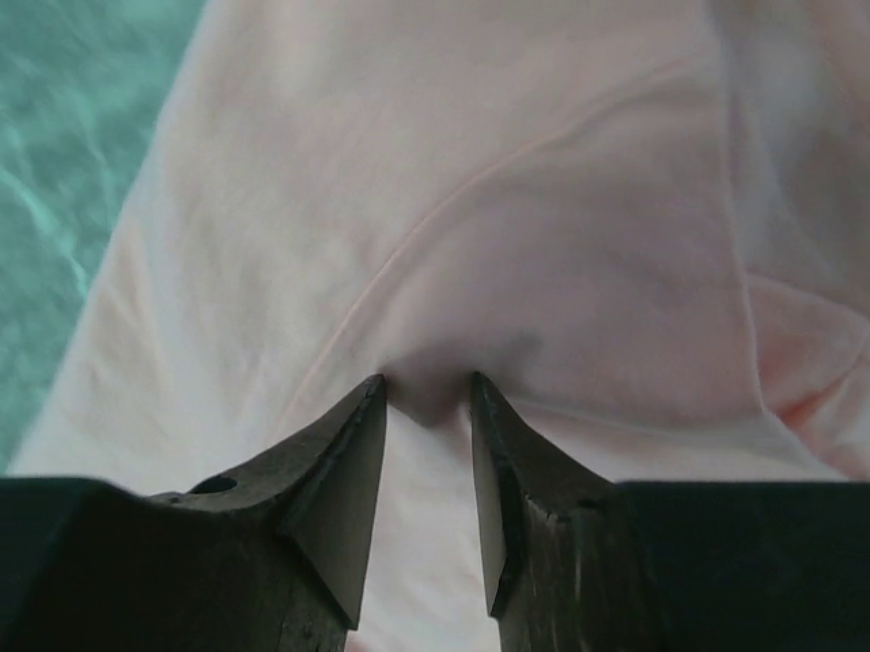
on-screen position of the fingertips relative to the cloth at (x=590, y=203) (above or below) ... below
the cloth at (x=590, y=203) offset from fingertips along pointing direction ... 0.8 inches
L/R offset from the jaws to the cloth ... 1.5 inches right
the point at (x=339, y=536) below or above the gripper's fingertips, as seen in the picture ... below
